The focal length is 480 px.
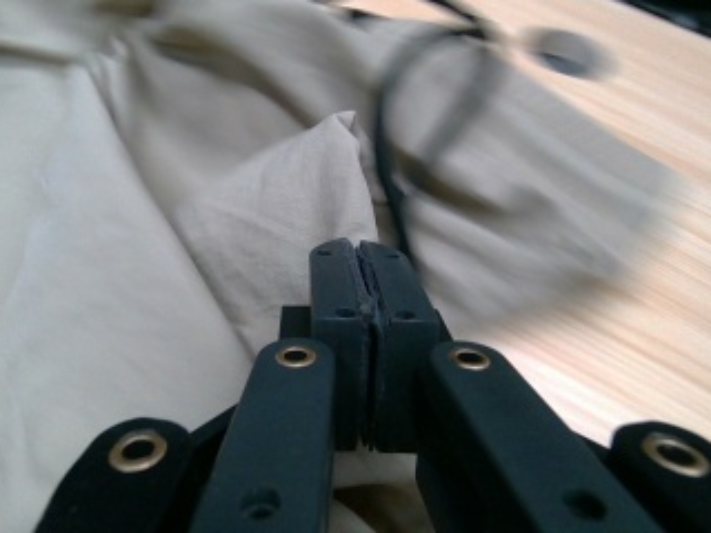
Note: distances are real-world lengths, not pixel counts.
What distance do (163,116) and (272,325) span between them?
0.116 meters

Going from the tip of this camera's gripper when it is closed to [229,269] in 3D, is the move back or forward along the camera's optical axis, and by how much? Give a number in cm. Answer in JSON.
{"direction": "forward", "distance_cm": 6.4}

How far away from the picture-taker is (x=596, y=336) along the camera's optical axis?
0.196 metres

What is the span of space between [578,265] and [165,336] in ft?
0.540

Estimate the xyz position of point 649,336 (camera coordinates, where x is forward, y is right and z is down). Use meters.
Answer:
(0.200, 0.115, 0.028)

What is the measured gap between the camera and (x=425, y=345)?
0.273ft

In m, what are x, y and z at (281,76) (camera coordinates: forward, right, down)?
(0.225, -0.035, -0.089)

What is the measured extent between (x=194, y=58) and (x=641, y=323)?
9.11 inches

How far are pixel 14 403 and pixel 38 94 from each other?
151 millimetres

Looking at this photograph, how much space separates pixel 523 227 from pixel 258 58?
0.143m

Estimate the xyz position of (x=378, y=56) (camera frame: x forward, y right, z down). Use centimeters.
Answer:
(23.1, 1.1, -10.0)

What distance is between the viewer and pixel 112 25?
0.789 ft

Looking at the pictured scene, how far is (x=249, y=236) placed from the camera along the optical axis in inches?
7.11

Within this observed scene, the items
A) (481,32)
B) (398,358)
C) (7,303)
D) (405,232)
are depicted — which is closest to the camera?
(398,358)

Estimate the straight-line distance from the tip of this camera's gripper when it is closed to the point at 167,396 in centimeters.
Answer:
7.9

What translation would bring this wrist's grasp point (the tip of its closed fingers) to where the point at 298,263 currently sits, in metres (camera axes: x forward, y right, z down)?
(0.063, -0.020, -0.008)

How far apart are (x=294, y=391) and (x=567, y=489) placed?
3.4 centimetres

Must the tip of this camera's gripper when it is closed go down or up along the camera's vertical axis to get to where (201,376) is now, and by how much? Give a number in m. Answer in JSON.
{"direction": "down", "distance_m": 0.030}

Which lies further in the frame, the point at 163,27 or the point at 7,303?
the point at 163,27

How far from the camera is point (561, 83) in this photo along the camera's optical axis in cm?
27.7

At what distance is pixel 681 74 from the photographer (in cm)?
29.9

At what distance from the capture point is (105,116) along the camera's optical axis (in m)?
0.204

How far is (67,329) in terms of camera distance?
157 millimetres

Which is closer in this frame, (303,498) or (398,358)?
(303,498)

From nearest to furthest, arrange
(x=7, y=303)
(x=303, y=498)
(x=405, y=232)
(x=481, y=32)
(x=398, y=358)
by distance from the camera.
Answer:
(x=303, y=498) < (x=398, y=358) < (x=7, y=303) < (x=405, y=232) < (x=481, y=32)

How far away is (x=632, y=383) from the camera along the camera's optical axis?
0.617 feet
